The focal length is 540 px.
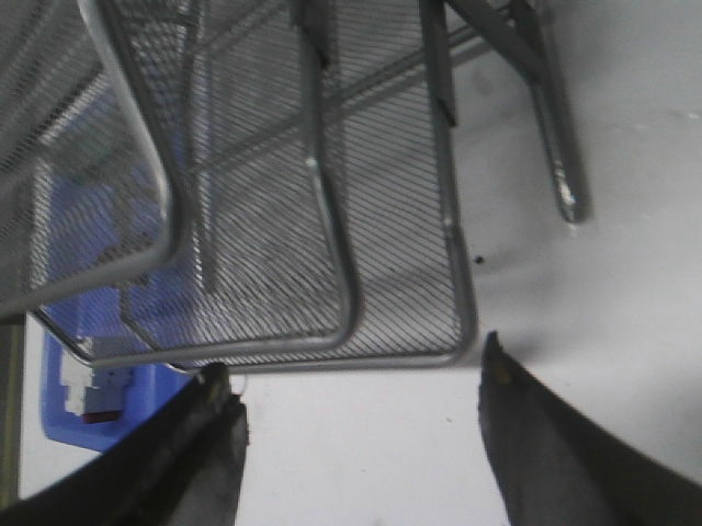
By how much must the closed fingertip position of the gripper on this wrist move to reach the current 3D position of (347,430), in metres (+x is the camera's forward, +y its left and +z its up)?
(0.181, 0.003, -0.067)

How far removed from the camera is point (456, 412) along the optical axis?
0.25 m

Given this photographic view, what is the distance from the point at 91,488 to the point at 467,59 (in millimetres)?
256

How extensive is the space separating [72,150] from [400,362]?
0.15 metres

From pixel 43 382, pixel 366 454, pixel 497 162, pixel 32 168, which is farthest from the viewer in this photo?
pixel 43 382

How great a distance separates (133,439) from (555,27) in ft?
0.79

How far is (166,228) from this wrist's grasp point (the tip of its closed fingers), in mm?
61

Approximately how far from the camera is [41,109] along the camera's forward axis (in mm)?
224

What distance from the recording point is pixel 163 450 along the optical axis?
0.260 feet

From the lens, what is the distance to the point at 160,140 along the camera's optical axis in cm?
11.6

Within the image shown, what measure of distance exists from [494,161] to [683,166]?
7.8 cm

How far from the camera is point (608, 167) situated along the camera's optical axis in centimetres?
21.8

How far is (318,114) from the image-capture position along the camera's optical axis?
14.4cm

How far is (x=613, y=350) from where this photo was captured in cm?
20.8

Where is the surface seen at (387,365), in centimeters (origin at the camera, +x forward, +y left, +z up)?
(22.7, -1.7, -4.8)

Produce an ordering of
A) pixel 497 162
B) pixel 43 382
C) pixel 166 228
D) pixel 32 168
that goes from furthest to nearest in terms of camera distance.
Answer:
1. pixel 43 382
2. pixel 497 162
3. pixel 32 168
4. pixel 166 228

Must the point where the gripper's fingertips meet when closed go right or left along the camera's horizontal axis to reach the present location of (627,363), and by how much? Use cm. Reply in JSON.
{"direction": "right", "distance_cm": 10.2}

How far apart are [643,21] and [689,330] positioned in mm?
122

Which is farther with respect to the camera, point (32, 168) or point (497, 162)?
point (497, 162)

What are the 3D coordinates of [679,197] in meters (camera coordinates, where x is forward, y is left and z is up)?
(0.199, -0.121, 0.019)

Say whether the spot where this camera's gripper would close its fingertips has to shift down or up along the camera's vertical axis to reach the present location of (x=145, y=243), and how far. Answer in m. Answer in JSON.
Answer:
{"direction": "up", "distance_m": 0.034}

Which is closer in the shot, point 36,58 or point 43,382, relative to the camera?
point 36,58

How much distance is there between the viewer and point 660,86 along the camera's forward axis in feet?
0.69

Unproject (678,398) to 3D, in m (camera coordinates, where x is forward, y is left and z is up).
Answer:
(0.191, -0.116, -0.052)

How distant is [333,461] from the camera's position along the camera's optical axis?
30.1cm

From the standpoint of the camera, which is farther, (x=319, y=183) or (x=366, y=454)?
(x=366, y=454)

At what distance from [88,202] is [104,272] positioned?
0.03 m
